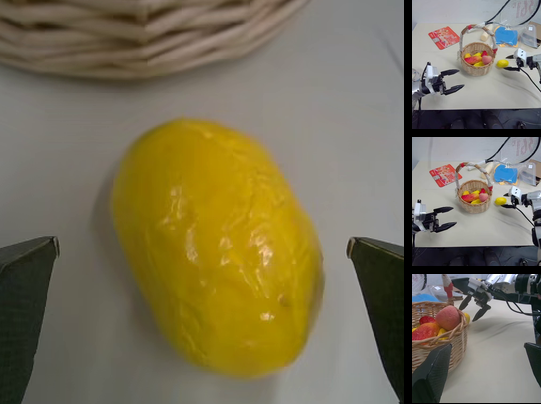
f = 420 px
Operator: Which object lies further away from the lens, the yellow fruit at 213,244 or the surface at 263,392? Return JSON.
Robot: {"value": "surface at 263,392"}
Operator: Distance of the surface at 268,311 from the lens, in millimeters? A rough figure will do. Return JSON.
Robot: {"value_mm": 93}
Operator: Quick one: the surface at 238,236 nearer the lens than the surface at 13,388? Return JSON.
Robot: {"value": false}
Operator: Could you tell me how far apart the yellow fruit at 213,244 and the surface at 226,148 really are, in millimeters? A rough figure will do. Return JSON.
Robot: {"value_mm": 27}
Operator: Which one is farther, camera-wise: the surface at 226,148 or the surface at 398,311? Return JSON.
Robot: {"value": "surface at 226,148"}
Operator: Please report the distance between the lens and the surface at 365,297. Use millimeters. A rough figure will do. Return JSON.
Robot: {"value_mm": 93}
